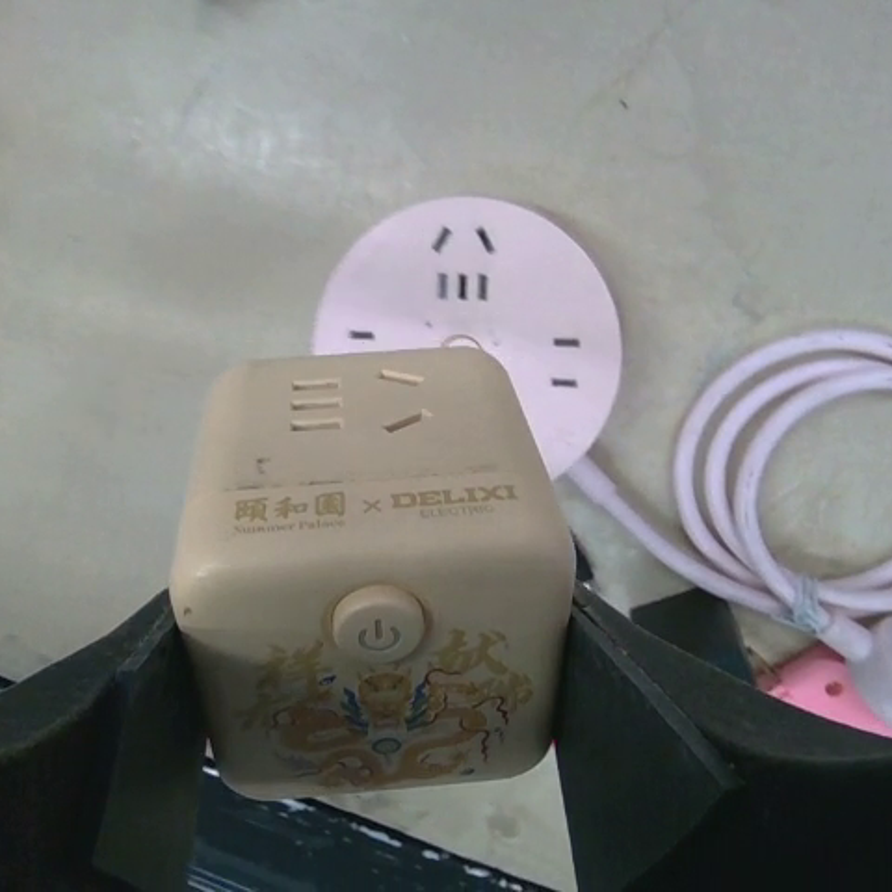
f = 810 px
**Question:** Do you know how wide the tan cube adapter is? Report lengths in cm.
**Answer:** 5.5 cm

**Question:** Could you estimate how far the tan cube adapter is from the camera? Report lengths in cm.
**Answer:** 10.8 cm

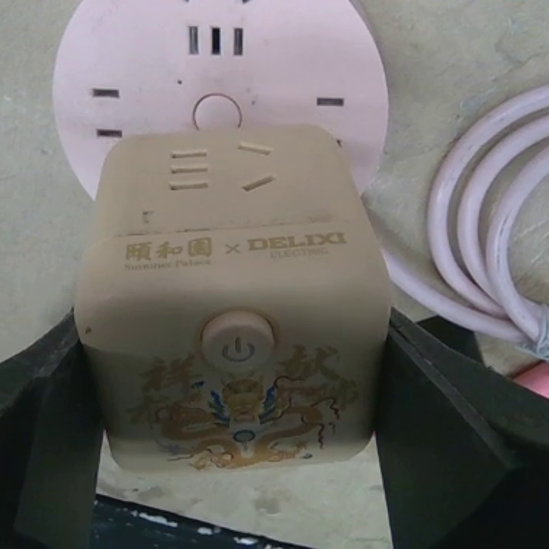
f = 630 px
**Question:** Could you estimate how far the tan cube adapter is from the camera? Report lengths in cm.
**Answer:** 10.6 cm

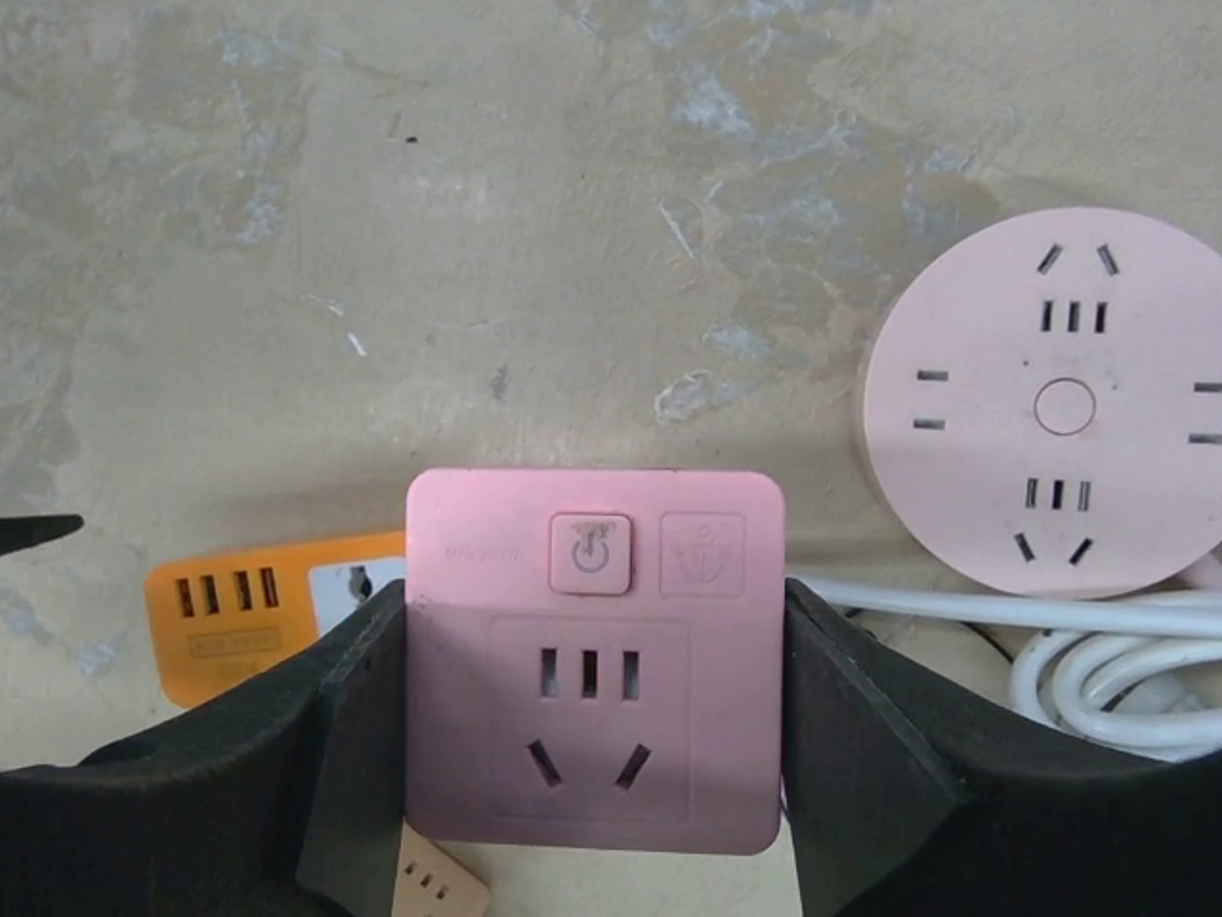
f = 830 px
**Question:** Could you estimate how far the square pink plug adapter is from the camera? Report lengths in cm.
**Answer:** 12.4 cm

